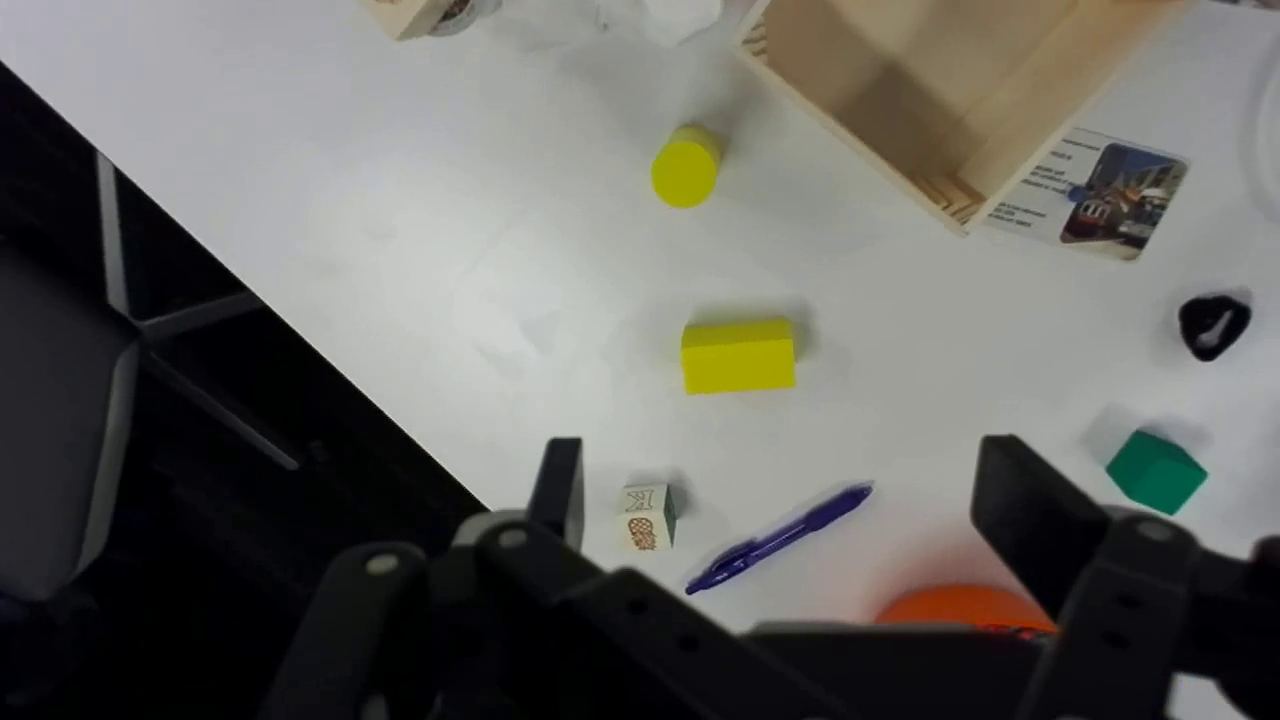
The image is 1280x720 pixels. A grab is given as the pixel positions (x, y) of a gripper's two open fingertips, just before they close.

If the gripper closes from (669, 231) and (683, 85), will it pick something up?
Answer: Yes

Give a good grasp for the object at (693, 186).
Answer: [[640, 142], [737, 182]]

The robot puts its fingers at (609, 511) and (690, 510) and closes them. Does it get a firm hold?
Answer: Yes

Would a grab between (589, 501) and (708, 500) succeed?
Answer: Yes

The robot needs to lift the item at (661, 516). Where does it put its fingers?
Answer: [[607, 510], [690, 501]]

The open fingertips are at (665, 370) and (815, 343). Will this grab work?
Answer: Yes

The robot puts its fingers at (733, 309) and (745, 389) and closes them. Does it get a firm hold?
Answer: Yes

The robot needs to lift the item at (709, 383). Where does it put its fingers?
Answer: [[665, 367], [814, 342]]

